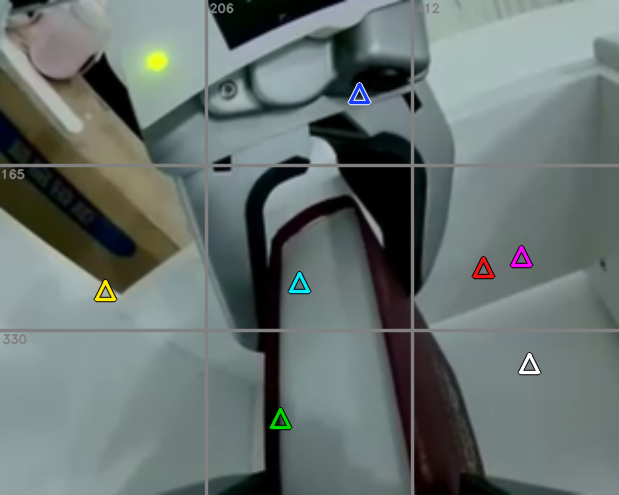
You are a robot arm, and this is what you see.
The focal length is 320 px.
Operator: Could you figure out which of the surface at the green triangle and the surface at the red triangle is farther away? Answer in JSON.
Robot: {"estimate": "surface at the red triangle"}
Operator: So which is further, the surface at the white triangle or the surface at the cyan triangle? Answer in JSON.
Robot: {"estimate": "surface at the white triangle"}
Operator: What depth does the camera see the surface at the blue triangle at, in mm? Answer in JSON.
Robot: {"estimate_mm": 110}
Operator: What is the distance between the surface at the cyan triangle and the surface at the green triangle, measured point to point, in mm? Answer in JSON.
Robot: {"estimate_mm": 54}
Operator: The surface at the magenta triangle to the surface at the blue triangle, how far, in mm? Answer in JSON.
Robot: {"estimate_mm": 262}
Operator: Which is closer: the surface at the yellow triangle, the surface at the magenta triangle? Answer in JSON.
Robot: {"estimate": "surface at the magenta triangle"}
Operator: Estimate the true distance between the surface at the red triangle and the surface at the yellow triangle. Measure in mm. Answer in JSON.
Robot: {"estimate_mm": 410}
